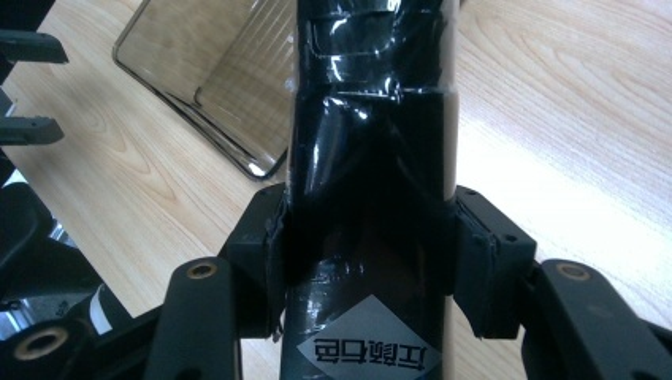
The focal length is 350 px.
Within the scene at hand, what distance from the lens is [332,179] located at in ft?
0.254

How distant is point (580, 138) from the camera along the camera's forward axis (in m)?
0.196

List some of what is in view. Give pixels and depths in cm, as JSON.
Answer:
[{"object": "silver label", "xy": [368, 349], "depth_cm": 7.9}, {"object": "black glossy packet", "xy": [373, 173], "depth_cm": 7.6}]

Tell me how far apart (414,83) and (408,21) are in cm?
1.3

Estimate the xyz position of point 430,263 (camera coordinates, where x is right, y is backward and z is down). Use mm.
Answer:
(22, -80, 17)

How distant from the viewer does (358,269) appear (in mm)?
79

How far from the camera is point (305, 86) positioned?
0.256ft

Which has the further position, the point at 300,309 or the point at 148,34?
the point at 148,34

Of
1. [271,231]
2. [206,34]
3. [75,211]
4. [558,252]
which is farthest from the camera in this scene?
[75,211]

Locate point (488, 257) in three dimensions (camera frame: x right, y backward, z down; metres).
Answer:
(0.032, -0.072, 0.014)

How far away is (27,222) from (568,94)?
520 mm

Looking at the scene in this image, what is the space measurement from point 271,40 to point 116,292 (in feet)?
0.814

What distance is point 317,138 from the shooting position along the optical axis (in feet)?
0.254

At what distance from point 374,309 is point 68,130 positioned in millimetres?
394

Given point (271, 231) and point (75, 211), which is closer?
point (271, 231)

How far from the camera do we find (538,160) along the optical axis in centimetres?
20.2

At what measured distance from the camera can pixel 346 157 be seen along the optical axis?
2.99 inches

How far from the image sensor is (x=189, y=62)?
0.887 feet
